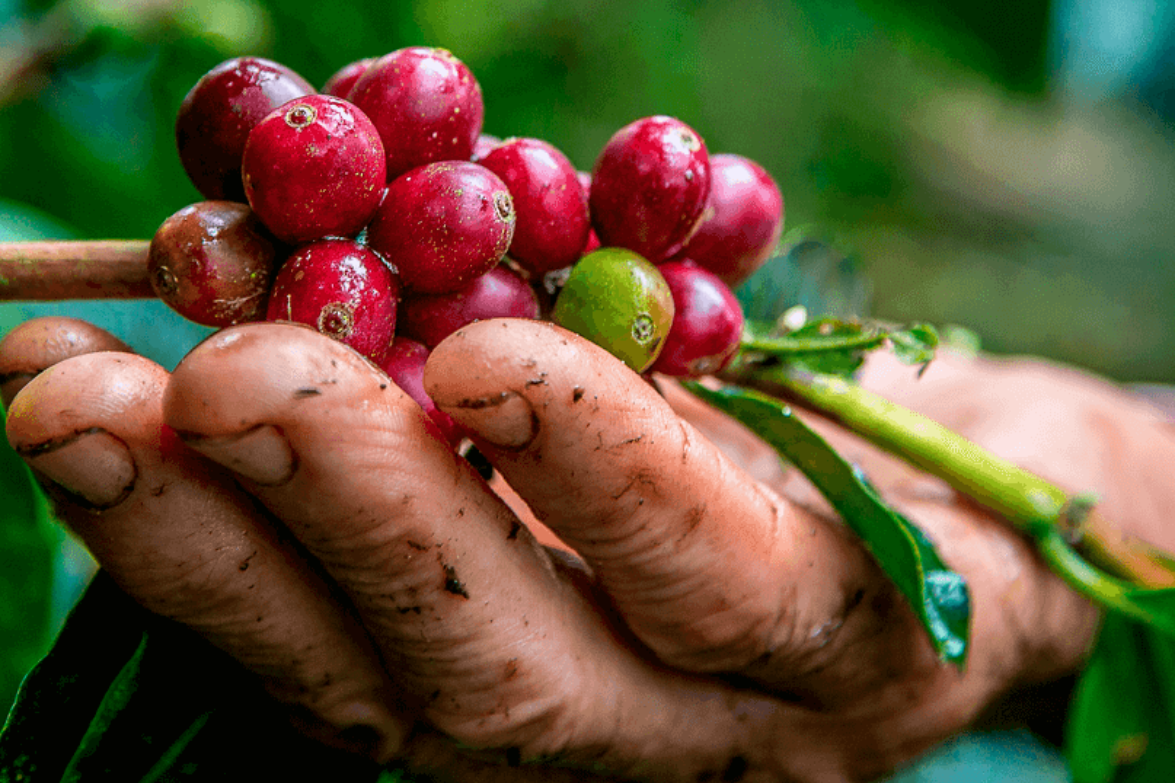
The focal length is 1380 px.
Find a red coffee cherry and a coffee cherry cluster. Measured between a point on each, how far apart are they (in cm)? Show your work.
Red coffee cherry: pixel (315, 168), depth ≈ 13.0 cm
Coffee cherry cluster: pixel (449, 219), depth ≈ 13.3 cm
Gap in the image plane ≈ 1.3 cm
Depth gap = 13.3 − 13.0 = 0.3 cm
Straight-line distance = √(gap in the image plane² + depth gap²) = √(1.3² + 0.3²) = 1.3 cm
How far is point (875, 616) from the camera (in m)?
0.172
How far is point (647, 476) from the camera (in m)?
0.138
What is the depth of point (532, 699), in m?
0.149
